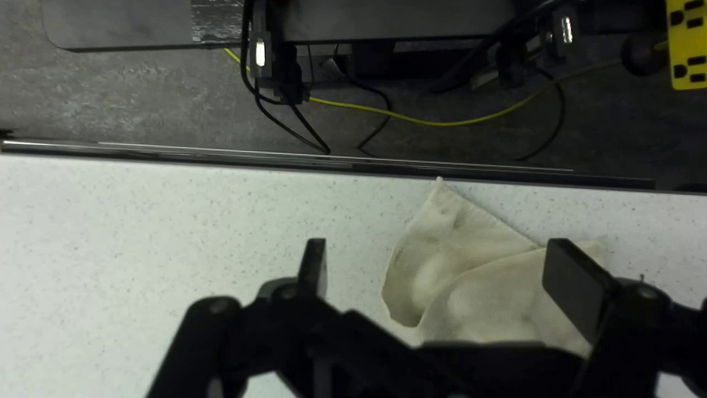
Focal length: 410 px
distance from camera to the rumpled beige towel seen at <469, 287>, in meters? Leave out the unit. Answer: 0.303
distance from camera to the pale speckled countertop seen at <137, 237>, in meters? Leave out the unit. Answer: 0.323
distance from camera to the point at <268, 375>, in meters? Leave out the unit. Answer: 0.333
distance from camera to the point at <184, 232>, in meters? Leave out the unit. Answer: 0.322
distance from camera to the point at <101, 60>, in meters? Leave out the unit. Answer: 1.248
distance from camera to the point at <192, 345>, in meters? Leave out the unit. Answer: 0.093
